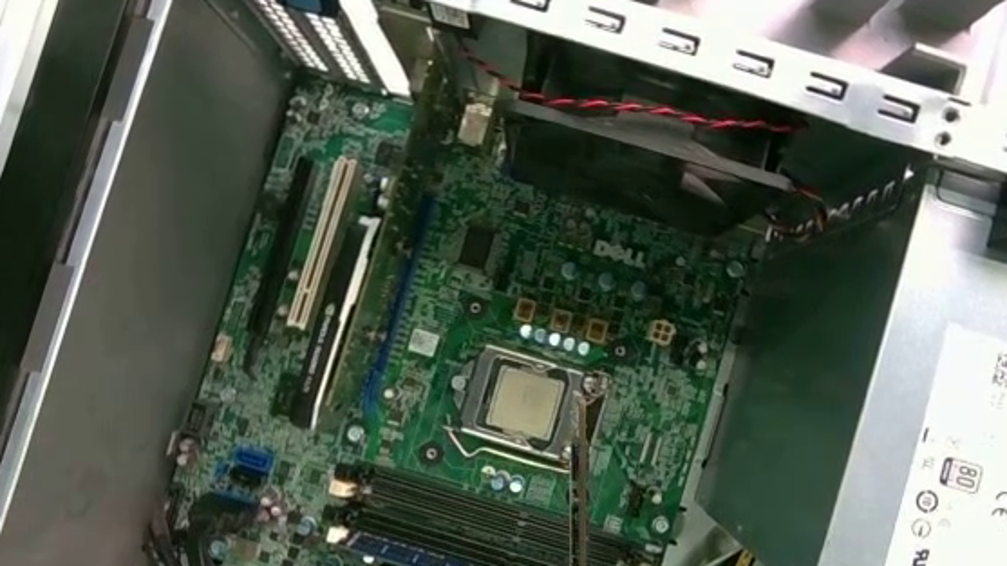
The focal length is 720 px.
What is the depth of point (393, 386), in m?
0.354
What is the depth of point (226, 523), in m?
0.335
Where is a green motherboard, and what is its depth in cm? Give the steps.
Pixel: (427, 308)
Opposite edges: (232, 286), (705, 445)
Size in pixels = √((705 − 232)² + (445 − 286)²) = 499 px
Actual size ≈ 24.8 cm
Distance from the camera = focal length × actual size ÷ size in pixels = 720 × 24.8 ÷ 499 = 35.8 cm
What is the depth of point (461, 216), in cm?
35.8
